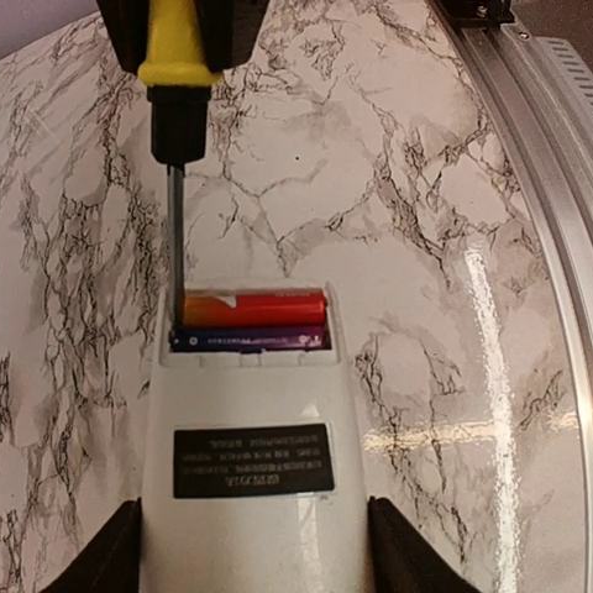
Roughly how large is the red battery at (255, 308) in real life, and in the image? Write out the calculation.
True size ≈ 4.1 cm
Opposite edges: (184, 310), (325, 307)
Apparent size = √((325 − 184)² + (310 − 307)²) = 141 px
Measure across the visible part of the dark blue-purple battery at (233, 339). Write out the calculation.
True size ≈ 4.4 cm
Opposite edges: (171, 341), (327, 338)
Apparent size = √((327 − 171)² + (341 − 338)²) = 156 px
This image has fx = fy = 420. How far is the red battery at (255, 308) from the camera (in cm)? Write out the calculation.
Distance = focal length × true size ÷ apparent size = 420 × 4.1 ÷ 141 = 12.2 cm
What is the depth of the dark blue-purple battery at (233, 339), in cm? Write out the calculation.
Distance = focal length × true size ÷ apparent size = 420 × 4.4 ÷ 156 = 11.8 cm
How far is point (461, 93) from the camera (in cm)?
27.0
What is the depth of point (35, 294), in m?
0.306
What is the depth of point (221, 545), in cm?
7.9
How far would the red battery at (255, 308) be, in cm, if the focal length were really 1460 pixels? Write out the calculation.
Distance = focal length × true size ÷ apparent size = 1460 × 4.1 ÷ 141 = 42.5 cm
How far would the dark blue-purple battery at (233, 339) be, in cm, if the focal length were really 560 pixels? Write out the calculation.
Distance = focal length × true size ÷ apparent size = 560 × 4.4 ÷ 156 = 15.8 cm
